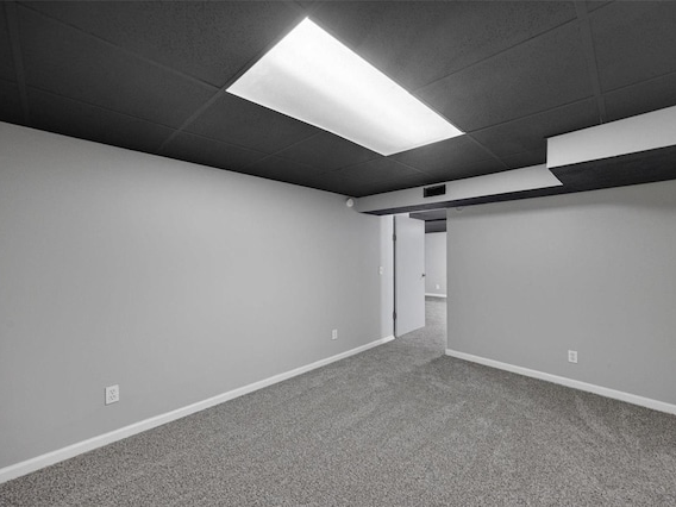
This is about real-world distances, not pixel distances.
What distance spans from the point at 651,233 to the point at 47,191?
4927mm

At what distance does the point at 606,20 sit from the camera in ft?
3.65

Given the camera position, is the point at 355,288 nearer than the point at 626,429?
No

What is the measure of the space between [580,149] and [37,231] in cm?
381

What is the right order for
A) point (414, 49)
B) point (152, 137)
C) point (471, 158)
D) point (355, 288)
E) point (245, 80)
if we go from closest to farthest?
point (414, 49), point (245, 80), point (152, 137), point (471, 158), point (355, 288)

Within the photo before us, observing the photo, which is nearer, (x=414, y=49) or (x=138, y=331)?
(x=414, y=49)

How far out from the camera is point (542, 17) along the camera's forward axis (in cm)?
111

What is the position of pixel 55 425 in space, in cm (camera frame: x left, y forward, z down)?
(194, 211, 119)

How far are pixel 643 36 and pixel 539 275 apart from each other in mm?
2664

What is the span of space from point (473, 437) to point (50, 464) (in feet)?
9.80

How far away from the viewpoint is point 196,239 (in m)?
2.81

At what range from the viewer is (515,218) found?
352 cm

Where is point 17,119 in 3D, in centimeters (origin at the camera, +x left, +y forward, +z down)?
(201, 194, -84)

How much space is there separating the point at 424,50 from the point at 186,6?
37.6 inches

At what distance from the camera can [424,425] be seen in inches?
95.9

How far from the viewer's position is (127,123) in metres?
2.00

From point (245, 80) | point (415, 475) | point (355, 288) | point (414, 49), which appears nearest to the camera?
point (414, 49)

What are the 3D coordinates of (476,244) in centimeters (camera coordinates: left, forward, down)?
(-186, 386, -12)

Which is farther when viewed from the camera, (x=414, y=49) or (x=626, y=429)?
(x=626, y=429)

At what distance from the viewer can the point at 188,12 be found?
112 cm

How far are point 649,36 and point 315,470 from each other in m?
2.84

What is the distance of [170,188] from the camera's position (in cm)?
267

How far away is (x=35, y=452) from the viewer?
204cm
